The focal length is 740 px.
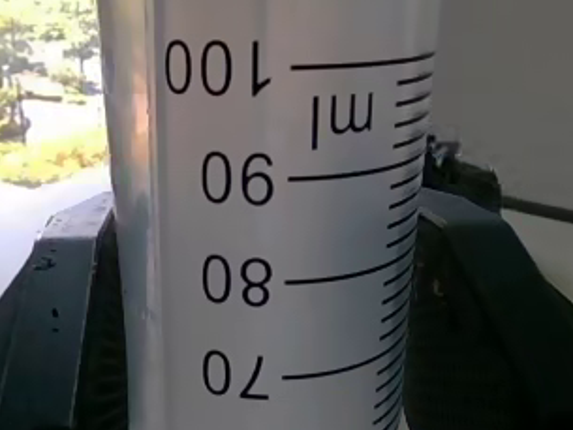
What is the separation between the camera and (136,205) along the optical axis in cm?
7.4

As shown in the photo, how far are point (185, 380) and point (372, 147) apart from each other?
3.0 centimetres

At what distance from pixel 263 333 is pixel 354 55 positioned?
0.090ft

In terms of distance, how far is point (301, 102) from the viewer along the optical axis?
66mm

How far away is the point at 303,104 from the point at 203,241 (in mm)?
16

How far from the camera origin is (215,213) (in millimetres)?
69

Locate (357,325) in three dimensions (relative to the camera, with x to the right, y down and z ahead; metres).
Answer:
(0.007, 0.011, 0.077)

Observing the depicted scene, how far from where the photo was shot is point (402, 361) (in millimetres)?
85

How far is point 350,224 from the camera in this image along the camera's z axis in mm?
72

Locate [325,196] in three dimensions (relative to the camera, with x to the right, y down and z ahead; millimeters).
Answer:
(3, -2, 70)

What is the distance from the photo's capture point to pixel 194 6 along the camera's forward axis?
63 millimetres

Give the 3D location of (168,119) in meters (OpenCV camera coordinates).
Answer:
(-0.011, -0.009, 0.067)

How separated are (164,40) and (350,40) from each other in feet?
0.053

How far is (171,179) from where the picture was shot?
2.70 inches

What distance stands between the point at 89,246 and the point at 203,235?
0.015 meters

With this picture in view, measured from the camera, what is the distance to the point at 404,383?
3.56 inches

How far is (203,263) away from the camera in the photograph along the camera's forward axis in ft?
0.233
